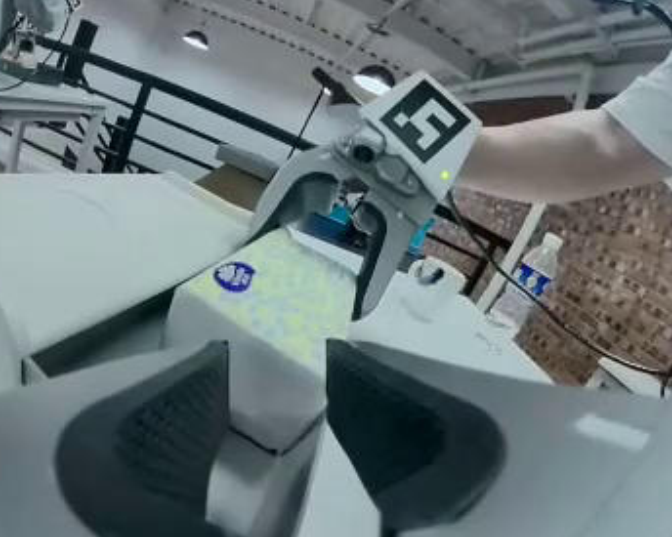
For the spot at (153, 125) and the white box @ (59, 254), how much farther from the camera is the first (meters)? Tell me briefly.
Roughly 3.87 m.
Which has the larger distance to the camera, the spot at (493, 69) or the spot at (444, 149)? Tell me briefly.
Farther: the spot at (493, 69)
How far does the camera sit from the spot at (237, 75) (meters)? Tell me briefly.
Estimated at 4.10 m.
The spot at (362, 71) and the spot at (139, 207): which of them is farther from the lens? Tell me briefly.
The farther one is the spot at (362, 71).
